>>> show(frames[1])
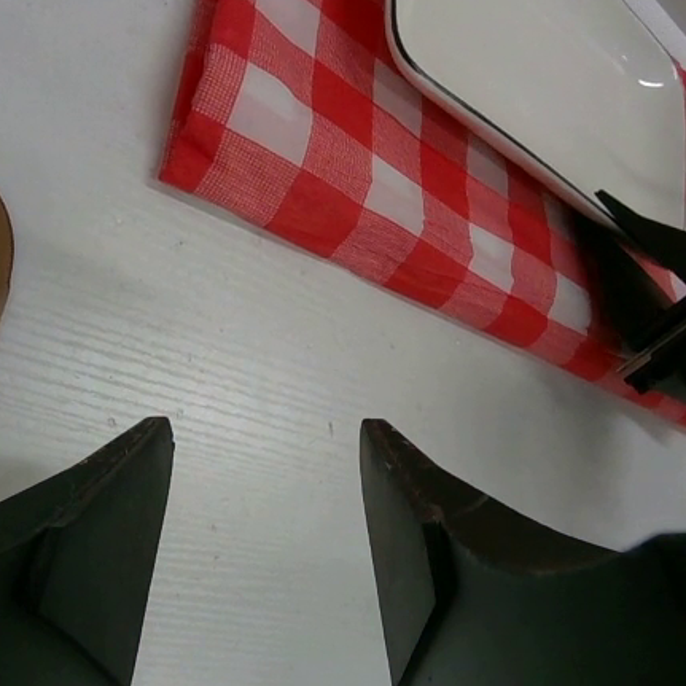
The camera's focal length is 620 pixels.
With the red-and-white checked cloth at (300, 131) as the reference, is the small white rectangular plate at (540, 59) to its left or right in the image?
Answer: right
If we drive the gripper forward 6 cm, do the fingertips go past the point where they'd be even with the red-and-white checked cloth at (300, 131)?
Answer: nope
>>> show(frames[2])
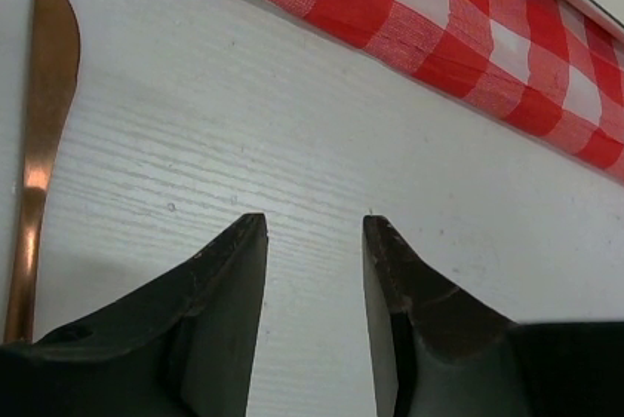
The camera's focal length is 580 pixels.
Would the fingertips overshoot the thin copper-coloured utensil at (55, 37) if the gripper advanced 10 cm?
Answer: yep
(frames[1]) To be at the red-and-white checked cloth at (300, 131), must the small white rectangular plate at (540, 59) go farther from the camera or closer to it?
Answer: closer
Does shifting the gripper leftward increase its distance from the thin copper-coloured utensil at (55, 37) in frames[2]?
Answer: nope
